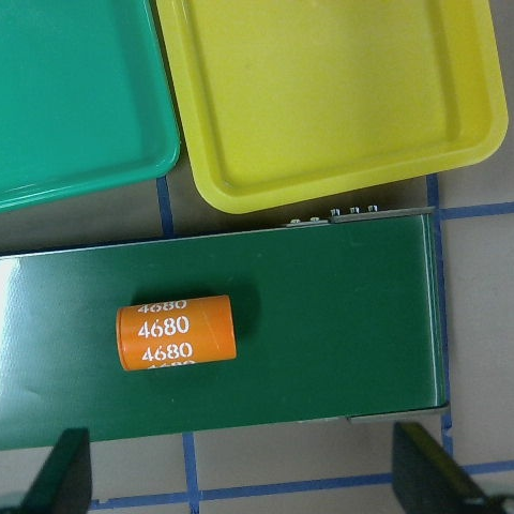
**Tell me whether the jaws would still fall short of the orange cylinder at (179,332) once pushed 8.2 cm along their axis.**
Yes

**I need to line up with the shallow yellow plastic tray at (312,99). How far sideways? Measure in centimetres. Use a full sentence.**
I need to move sideways to line up with the shallow yellow plastic tray at (312,99), and the move is 8.3 cm to the right.

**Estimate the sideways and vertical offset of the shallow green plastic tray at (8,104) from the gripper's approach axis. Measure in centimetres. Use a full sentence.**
Aligning the claw with the shallow green plastic tray at (8,104) in the end effector's frame takes 18.1 cm to the left and 15.9 cm up.

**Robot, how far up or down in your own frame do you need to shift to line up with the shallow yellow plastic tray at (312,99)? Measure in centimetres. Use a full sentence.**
Aligning the fingers with the shallow yellow plastic tray at (312,99), as seen in the wrist camera, takes a vertical move of 16.4 cm up.

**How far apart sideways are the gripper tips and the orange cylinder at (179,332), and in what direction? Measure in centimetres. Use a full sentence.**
The arm's lateral step to align the jaws with the orange cylinder at (179,332) is 2.8 cm to the left.

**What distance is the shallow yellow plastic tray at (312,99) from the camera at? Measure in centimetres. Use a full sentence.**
The camera is separated from the shallow yellow plastic tray at (312,99) by 43.2 cm.

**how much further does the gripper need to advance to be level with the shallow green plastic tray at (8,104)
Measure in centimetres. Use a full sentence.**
Along where the gripper points, the separation between its tips and the shallow green plastic tray at (8,104) is 29.1 cm.

